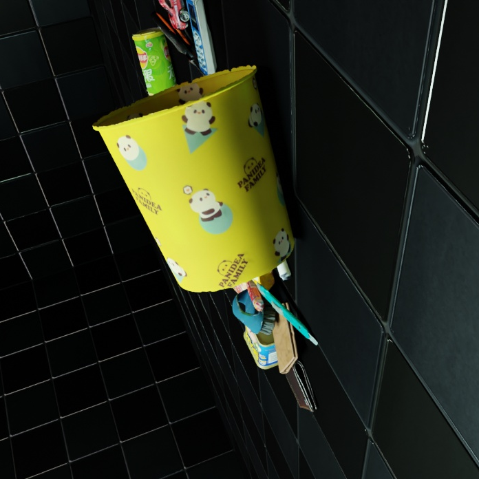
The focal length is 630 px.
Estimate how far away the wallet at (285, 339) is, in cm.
112.0
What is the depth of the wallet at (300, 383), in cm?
117.6
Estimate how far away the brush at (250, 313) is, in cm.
116.2
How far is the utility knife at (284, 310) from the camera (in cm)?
104.8
